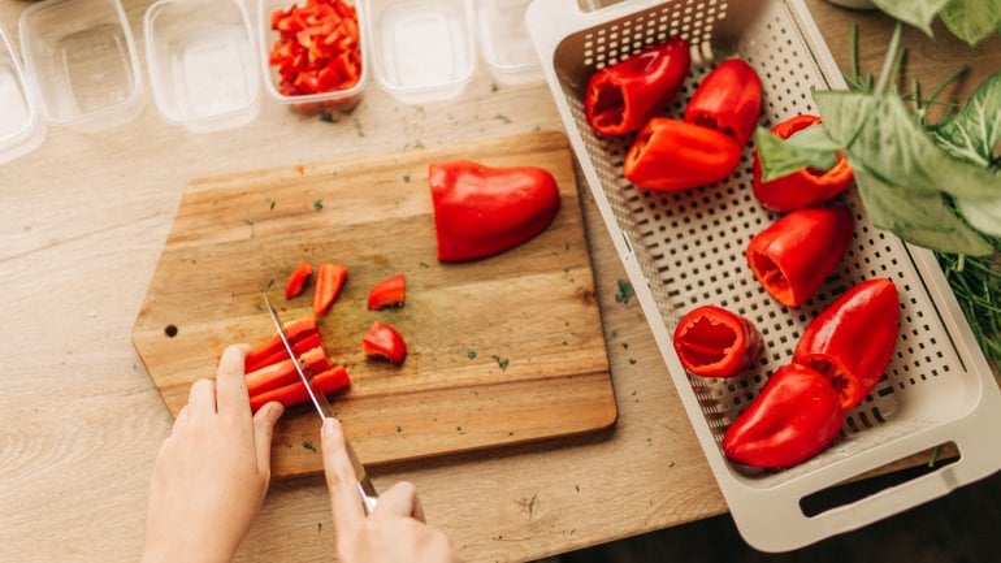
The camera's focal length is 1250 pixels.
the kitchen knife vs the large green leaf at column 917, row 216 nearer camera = the large green leaf
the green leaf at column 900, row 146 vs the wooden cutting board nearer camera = the green leaf
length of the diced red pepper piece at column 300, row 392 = 3.1 in
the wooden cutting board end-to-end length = 14.4 in
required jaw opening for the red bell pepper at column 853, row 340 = 2.5 in
